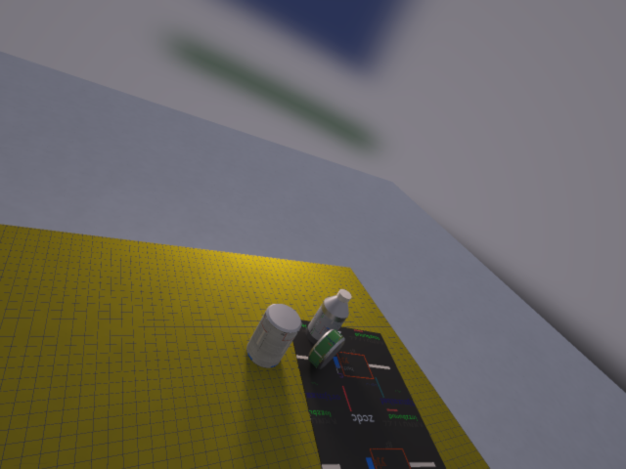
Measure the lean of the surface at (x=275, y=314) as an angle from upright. 89°.
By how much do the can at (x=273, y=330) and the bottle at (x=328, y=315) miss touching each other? 9cm.
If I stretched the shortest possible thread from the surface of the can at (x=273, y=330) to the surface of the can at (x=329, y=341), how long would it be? 5cm.
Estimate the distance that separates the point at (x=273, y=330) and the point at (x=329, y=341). 13cm.
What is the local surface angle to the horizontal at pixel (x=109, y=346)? 0°.
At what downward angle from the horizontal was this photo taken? 25°.
